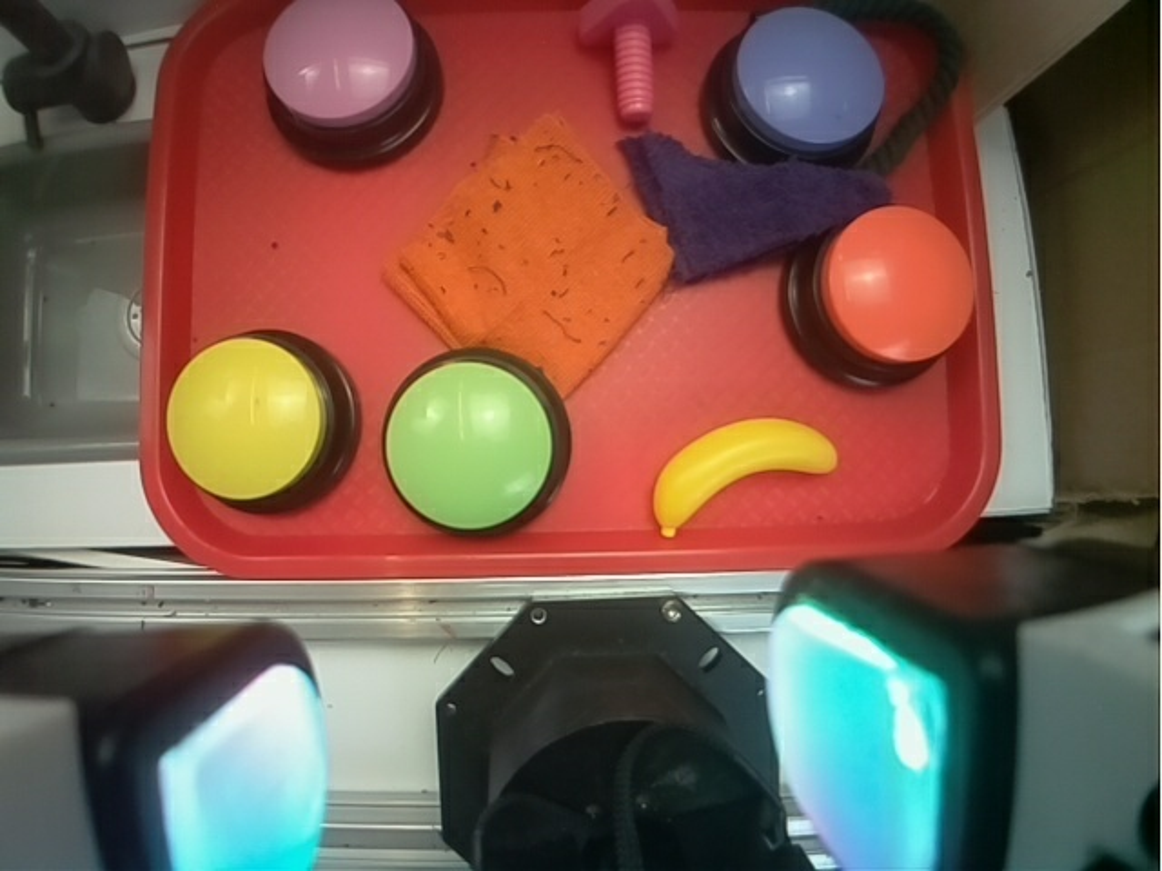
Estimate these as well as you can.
The red tray @ column 267, row 240 from the banana @ column 732, row 452, distance? No need to be exact.
0.24 meters
Tell me the width of the yellow button @ column 244, row 416 in the real world. No need to be exact.
0.07 meters
Depth to the red tray @ column 267, row 240, please. No need to be exact.
0.29 meters
How far into the scene is the yellow button @ column 244, row 416, counting from the camera? No need to be exact.
0.25 meters
